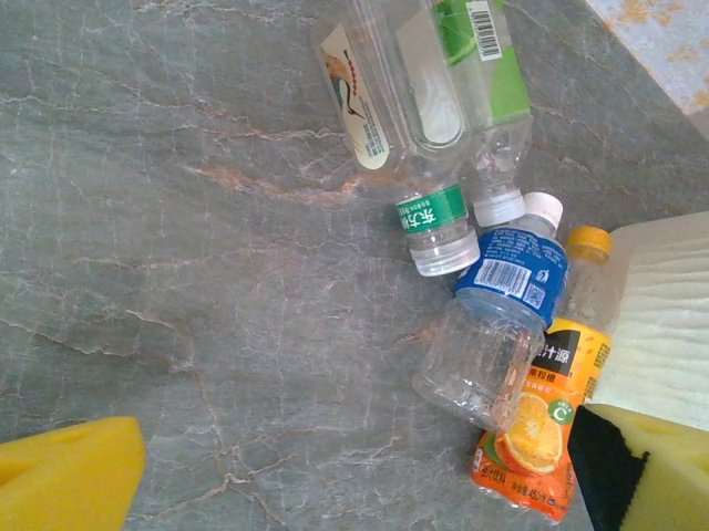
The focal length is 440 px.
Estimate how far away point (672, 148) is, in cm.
46.7
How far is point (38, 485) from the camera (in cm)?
7.1
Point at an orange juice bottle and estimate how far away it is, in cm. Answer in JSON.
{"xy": [523, 464], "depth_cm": 26.8}
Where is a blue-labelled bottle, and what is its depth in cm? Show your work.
Pixel: (489, 340)
Opposite edges: (456, 284), (548, 326)
Span in the image = sqrt((548 - 456)**2 + (326 - 284)**2) = 101 px
Physical span ~ 6.0 cm
Depth = focal length * physical span / span in the image = 440 * 6.0 / 101 = 26.1 cm
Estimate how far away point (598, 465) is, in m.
0.079
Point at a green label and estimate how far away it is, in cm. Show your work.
Pixel: (432, 210)
Opposite edges: (401, 221), (463, 200)
Span in the image = sqrt((463 - 401)**2 + (221 - 200)**2) = 65 px
Physical span ~ 3.8 cm
Depth = focal length * physical span / span in the image = 440 * 3.8 / 65 = 25.7 cm
